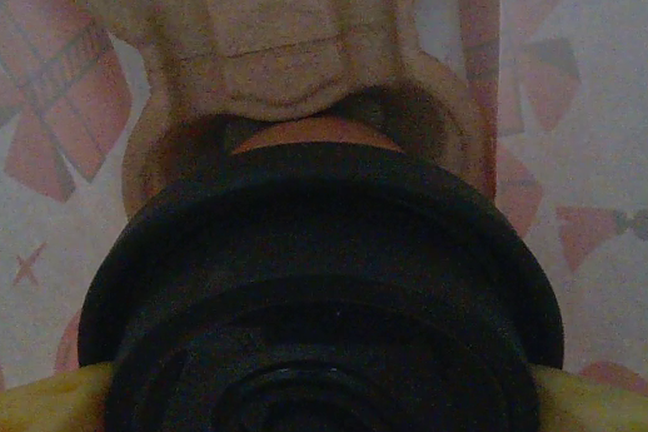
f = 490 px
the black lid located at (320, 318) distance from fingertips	1.2 in.
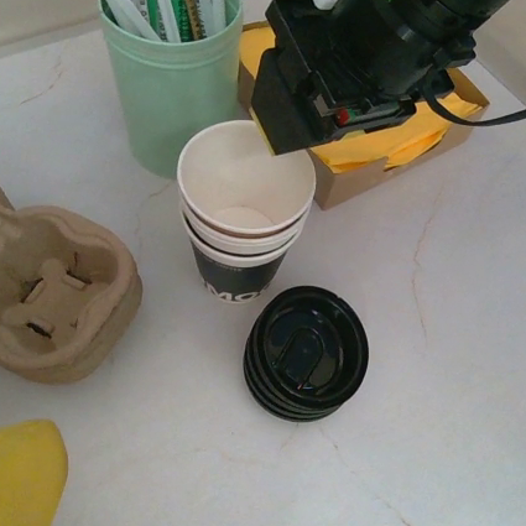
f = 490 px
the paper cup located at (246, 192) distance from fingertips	11.5 in.
